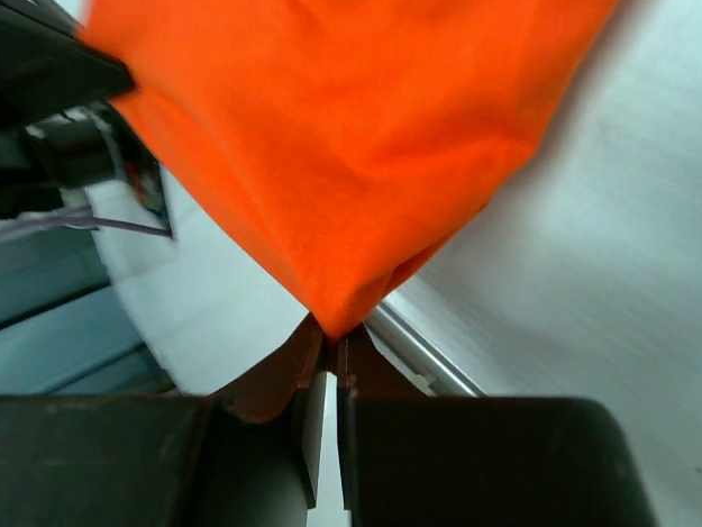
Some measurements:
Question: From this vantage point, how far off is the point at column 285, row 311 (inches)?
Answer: approximately 12.1 in

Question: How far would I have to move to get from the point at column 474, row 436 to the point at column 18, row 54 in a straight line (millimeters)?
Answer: approximately 299 mm

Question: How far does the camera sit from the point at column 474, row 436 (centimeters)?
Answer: approximately 3.3 cm

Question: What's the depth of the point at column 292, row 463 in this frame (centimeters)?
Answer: approximately 6.8 cm

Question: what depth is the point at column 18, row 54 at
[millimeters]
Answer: approximately 234 mm

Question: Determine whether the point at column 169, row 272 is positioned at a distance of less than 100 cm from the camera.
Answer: yes

